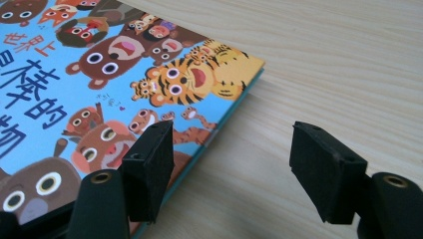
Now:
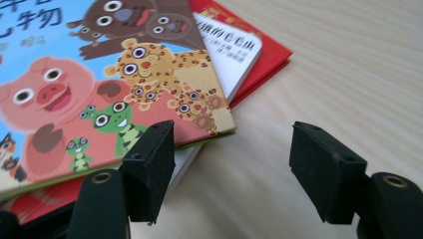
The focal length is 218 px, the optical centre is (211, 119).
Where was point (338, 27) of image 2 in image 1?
[256, 44]
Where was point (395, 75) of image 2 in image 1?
[309, 79]
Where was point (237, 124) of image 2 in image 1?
hidden
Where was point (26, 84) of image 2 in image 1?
out of view
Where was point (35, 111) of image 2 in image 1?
out of view
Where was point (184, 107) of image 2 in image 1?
moved
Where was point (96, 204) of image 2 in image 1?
on the gripper
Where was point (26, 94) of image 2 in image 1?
out of view
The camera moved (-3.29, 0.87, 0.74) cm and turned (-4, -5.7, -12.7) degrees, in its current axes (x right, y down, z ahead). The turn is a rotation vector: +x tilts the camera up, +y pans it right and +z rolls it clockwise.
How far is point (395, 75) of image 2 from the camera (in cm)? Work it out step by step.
Match in image 1: (309, 79)
Lens distortion: small
Without the rotation = (309, 79) rotated by (4, 5.7, 12.7) degrees = (346, 87)
Shift in x = 346 − 395 = -49 px
Pixels from centre = 346 − 211 = 135 px
Depth = (focal length × move right − pixels from centre × move ahead) / shift = (218 × (-3.29) − 135 × 0.74) / (-49) = (-717.22 − 99.9) / (-49) = -817.12 / (-49) = 16.7 cm
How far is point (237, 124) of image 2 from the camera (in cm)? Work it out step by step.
Match in image 1: hidden, so can't triangulate
Estimated depth ≈ 14.6 cm
